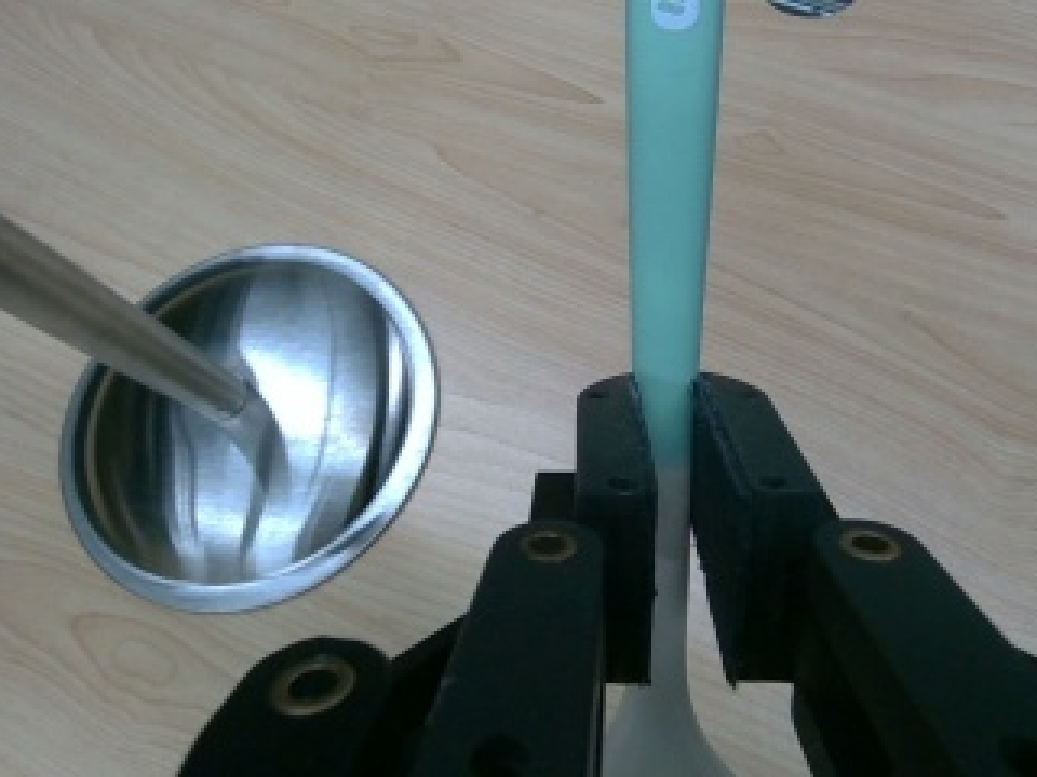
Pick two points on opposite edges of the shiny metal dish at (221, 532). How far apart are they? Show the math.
Actual size ~ 14.3 cm
Edge pixels: (108, 571), (390, 289)
Size in pixels = sqrt((390 - 108)**2 + (571 - 289)**2) = 399 px
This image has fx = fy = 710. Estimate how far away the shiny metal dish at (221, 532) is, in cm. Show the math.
Distance = focal length * actual size / size in pixels = 710 * 14.3 / 399 = 25.4 cm
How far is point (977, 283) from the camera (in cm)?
27.1
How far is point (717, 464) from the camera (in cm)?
8.6
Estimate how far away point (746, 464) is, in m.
0.08
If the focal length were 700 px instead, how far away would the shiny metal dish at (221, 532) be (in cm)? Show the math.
Distance = focal length * actual size / size in pixels = 700 * 14.3 / 399 = 25.1 cm
